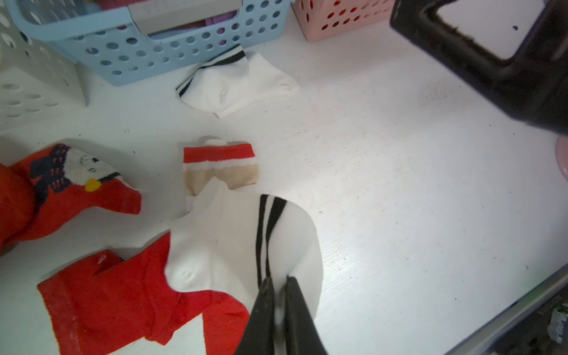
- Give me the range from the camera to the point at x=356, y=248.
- 23.1 centimeters
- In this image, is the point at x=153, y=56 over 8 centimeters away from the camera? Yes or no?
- yes
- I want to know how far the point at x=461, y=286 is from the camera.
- 24.9 centimeters
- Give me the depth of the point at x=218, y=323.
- 19.7 centimeters
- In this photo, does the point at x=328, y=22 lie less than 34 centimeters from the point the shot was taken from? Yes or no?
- yes
